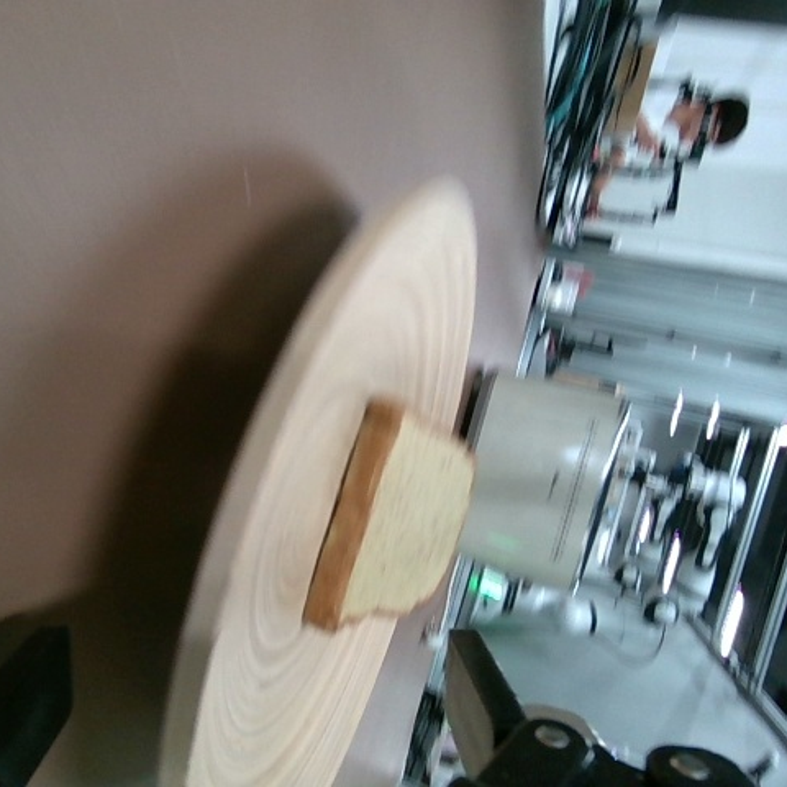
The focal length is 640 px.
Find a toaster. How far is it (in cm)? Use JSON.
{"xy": [543, 492], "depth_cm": 73.7}
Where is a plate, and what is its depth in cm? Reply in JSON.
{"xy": [313, 687], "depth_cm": 31.4}
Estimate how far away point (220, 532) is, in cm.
17.6
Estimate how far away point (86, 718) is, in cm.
18.2
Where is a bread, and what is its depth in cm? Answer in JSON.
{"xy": [404, 517], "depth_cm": 31.3}
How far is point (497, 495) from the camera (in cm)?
75.9
